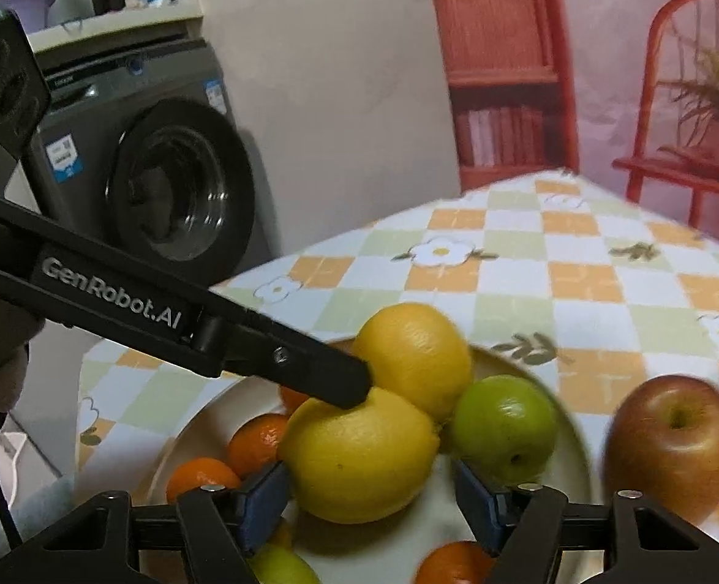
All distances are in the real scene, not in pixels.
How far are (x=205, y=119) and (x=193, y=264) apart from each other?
36.7 cm

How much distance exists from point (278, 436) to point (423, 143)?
1.000m

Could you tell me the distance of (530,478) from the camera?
6.61 inches

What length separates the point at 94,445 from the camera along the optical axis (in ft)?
0.846

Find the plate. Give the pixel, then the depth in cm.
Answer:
(375, 556), 16.5 cm

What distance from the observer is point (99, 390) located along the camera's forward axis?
31.1cm

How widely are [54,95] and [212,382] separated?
77.9 cm

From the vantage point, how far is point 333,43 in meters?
1.015

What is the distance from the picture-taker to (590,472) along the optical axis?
0.495 feet

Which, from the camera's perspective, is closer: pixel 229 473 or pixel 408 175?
pixel 229 473

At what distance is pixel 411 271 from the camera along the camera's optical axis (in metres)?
0.366

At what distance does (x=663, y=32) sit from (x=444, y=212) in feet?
1.725

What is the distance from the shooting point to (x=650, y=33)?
0.533 metres

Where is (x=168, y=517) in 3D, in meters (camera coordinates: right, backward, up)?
(-0.041, -0.082, -0.046)

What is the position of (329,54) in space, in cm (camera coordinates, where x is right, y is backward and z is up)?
(-7.8, -103.5, 60.0)

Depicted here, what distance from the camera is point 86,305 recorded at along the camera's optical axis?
0.086 metres

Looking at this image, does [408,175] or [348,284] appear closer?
[348,284]

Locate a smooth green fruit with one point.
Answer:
[504,421]

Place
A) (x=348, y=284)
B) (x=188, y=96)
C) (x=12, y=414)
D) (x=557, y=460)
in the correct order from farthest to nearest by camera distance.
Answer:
1. (x=188, y=96)
2. (x=12, y=414)
3. (x=348, y=284)
4. (x=557, y=460)
